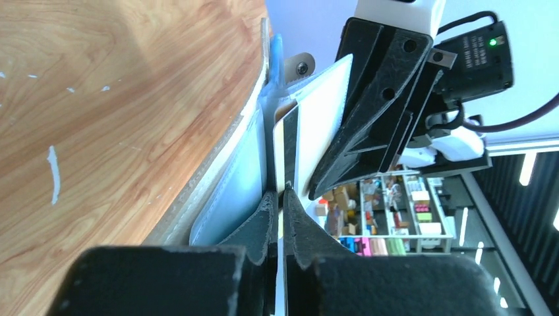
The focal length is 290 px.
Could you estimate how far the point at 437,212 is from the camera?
4481mm

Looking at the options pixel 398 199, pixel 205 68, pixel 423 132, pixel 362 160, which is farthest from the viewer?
pixel 398 199

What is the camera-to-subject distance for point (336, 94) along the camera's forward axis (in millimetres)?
146

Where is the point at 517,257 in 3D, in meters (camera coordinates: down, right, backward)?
(1.276, 3.077, -3.727)

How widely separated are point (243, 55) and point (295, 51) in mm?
258

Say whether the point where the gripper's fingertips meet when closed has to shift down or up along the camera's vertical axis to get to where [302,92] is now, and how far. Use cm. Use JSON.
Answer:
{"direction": "up", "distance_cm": 4.6}

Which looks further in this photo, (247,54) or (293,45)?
(293,45)

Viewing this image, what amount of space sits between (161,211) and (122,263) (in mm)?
232

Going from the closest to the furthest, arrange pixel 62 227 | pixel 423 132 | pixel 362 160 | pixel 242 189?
pixel 242 189
pixel 62 227
pixel 362 160
pixel 423 132

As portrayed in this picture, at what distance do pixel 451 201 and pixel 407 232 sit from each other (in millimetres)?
953

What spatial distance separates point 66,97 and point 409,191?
526.5 cm

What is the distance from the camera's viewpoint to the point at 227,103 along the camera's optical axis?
380mm

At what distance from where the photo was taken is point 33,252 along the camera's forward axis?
150mm

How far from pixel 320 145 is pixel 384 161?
8.4 cm

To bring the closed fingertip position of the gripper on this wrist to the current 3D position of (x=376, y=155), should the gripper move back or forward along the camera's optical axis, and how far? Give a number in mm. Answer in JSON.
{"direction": "forward", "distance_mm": 64}

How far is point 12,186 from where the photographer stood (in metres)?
0.144

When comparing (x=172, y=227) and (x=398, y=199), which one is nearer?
(x=172, y=227)

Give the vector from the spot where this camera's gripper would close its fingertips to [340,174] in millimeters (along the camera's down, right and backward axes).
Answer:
(-9, 38, -39)

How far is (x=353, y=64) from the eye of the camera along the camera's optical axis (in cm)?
19.0

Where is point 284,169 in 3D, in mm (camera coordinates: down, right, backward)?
(4, 0, -125)

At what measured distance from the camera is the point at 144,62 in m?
0.241

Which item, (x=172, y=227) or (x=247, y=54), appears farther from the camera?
(x=247, y=54)

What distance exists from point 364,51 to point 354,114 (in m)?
0.045

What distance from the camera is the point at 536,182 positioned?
3.389 m

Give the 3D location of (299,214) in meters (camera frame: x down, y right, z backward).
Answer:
(0.020, 0.005, -0.105)

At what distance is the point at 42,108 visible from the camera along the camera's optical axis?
16.1 centimetres

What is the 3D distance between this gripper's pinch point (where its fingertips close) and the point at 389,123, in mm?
103
